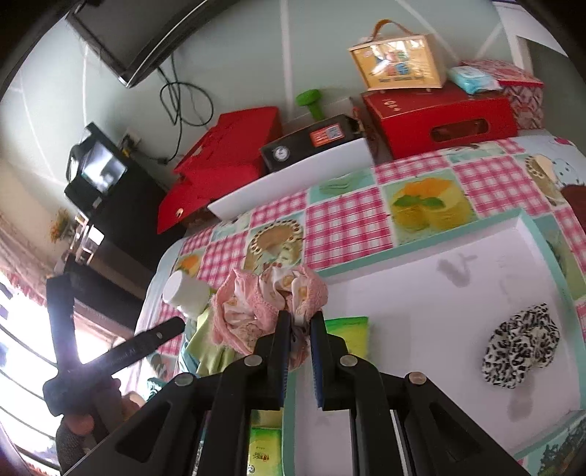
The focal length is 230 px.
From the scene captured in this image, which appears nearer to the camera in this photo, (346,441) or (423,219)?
(346,441)

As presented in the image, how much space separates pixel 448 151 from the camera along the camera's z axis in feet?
0.898

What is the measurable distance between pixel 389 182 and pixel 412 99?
10.11 inches

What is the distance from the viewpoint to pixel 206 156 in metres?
0.474

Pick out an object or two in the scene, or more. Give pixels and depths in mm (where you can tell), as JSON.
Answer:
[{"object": "pink frilly cloth", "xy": [256, 308], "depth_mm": 125}, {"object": "leopard-print scrunchie", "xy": [520, 348]}, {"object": "white tray", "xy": [421, 330], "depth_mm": 181}]

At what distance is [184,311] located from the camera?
0.274 metres

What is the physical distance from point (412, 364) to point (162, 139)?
0.965 meters

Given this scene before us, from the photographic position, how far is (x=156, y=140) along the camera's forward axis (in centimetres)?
66.3

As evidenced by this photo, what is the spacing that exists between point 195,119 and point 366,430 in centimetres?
84.4

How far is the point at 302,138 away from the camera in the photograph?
37.9cm

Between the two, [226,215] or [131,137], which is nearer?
[226,215]

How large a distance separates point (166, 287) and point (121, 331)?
730mm

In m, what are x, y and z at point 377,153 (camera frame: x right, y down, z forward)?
(0.192, -0.251, 0.477)

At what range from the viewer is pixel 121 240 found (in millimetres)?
591

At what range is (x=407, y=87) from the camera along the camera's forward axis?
1.166 feet

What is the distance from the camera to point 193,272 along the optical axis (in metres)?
0.445

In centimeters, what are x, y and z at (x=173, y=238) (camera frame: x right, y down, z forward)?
(-47.0, -7.4, 76.2)
